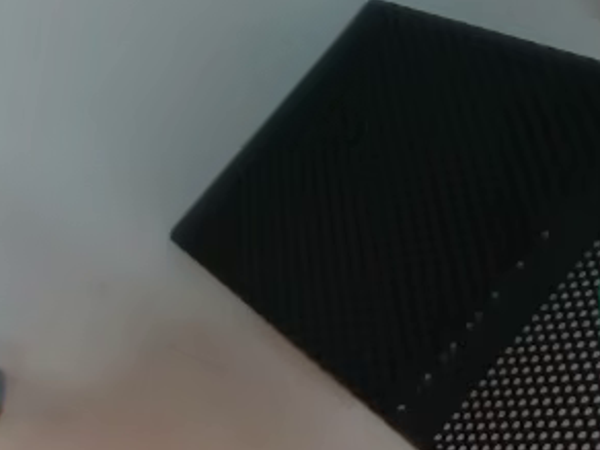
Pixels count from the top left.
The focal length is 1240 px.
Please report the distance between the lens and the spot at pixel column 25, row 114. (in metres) I'd estimate 0.25 m.
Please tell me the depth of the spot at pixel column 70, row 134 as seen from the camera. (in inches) Close to 10 in.
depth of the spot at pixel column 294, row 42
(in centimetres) Around 27 cm.
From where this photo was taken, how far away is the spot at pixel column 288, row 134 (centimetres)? About 27 cm.
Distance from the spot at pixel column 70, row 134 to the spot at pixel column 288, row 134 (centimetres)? approx 4 cm
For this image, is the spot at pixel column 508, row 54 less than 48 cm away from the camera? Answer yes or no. yes
